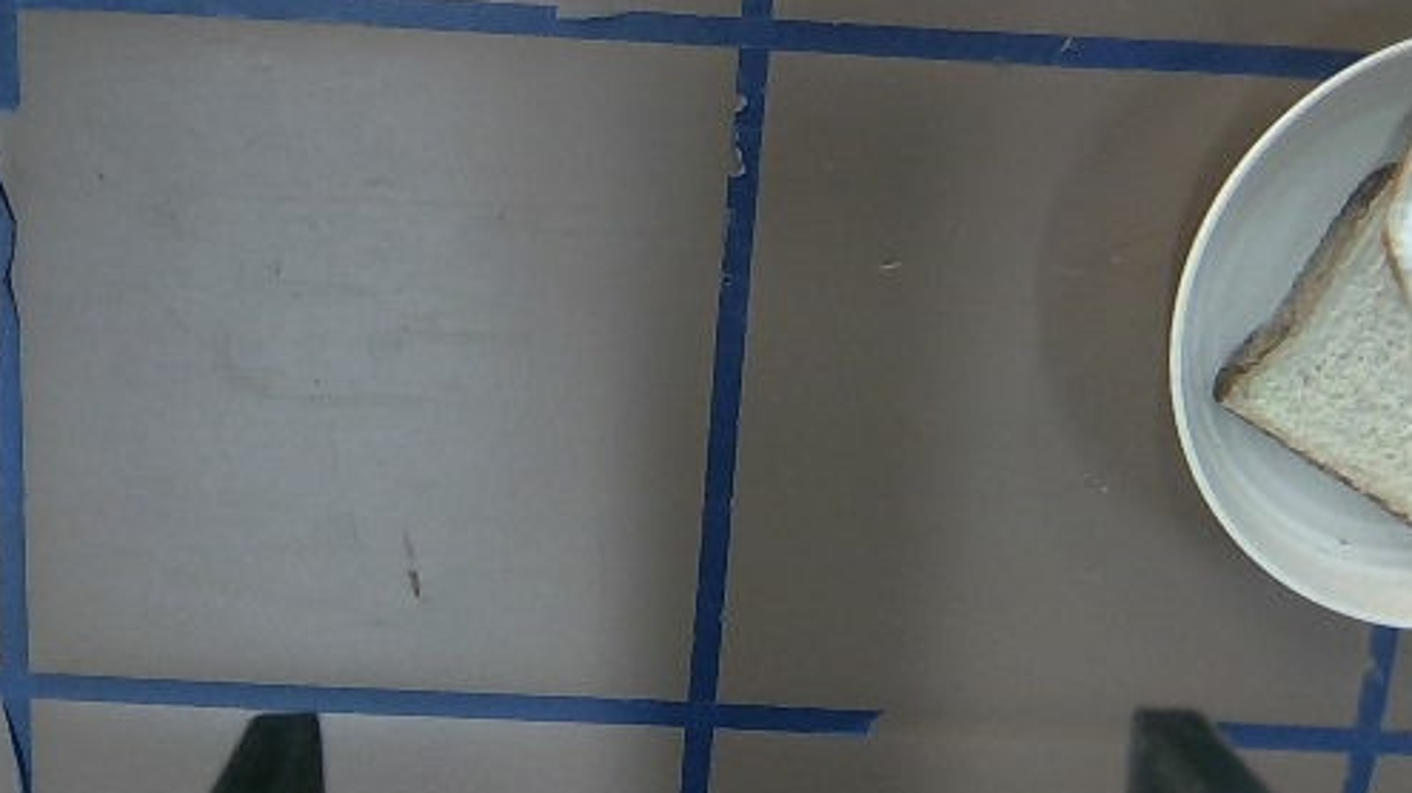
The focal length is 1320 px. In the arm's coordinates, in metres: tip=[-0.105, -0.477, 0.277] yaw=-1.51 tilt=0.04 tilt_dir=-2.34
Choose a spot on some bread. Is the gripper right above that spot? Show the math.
Bread: at (1393, 406)
Spot straight below the gripper: (634, 323)
Error right in the picture: about 0.249 m
Error up in the picture: about -0.030 m
Picture right, in the arm's axes = (cos(yaw), sin(yaw)) = (cos(-1.51), sin(-1.51)) = (0.061, -0.998)
Picture up, in the arm's axes = (-sin(yaw), cos(yaw)) = (0.998, 0.061)
Move = error right * picture right + error up * picture up = 0.249 * (0.061, -0.998) + (-0.030) * (0.998, 0.061) = (-0.015, -0.250) m
Goal = tip + move = (-0.105, -0.477) + (-0.015, -0.250) = (-0.120, -0.727) m
Length of the move = sqrt((-0.015)^2 + (-0.250)^2) = 0.250 m
Lined up (within 0.02 m)? 0.250 >= 0.02, so no
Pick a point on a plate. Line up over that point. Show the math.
Plate: at (1319, 534)
Spot straight below the gripper: (634, 323)
Error right in the picture: about 0.234 m
Error up in the picture: about -0.078 m
Picture right, in the arm's axes = (cos(yaw), sin(yaw)) = (cos(-1.51), sin(-1.51)) = (0.061, -0.998)
Picture up, in the arm's axes = (-sin(yaw), cos(yaw)) = (0.998, 0.061)
Move = error right * picture right + error up * picture up = 0.234 * (0.061, -0.998) + (-0.078) * (0.998, 0.061) = (-0.064, -0.238) m
Goal = tip + move = (-0.105, -0.477) + (-0.064, -0.238) = (-0.169, -0.715) m
Length of the move = sqrt((-0.064)^2 + (-0.238)^2) = 0.246 m
Lined up already (within 0.02 m)? 0.246 >= 0.02, so no
